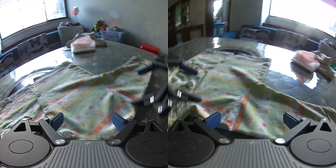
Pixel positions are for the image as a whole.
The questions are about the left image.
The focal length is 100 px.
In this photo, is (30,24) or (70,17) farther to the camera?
(70,17)

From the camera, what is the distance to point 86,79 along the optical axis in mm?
269

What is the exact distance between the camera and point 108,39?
1.580 m

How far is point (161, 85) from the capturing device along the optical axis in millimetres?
224

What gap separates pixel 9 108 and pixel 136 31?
1.875 meters

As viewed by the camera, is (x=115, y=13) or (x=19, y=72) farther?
(x=115, y=13)

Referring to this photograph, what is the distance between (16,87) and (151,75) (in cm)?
50.3

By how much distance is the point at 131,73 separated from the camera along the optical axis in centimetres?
28.3

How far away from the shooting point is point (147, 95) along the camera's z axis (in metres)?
0.143

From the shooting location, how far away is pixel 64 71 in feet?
1.134

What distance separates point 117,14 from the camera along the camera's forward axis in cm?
140.2

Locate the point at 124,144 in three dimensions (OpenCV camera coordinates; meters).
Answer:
(0.030, 0.045, 0.056)

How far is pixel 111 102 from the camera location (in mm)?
199

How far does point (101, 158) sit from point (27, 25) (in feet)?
9.719

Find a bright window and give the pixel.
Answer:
(30, 19)

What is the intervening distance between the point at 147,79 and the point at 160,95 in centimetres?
15.4

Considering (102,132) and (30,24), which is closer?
(102,132)

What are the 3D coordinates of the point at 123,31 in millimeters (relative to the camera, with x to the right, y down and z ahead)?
(726, -1007, 1498)
